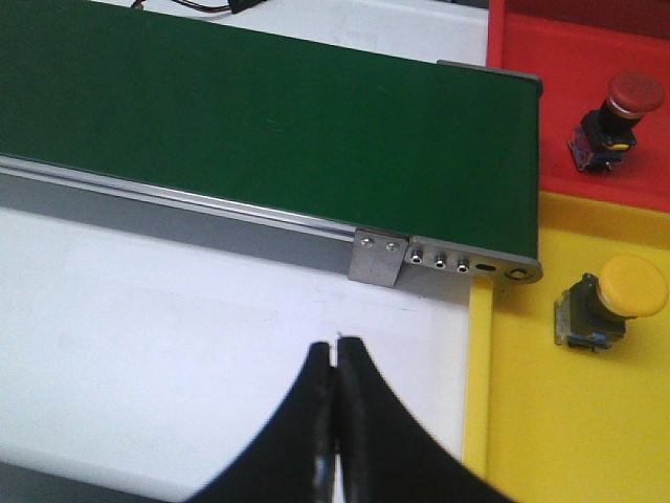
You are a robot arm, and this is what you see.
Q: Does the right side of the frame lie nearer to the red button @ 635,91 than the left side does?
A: yes
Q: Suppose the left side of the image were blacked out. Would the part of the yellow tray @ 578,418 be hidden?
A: no
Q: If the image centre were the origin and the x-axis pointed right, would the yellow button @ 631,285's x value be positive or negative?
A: positive
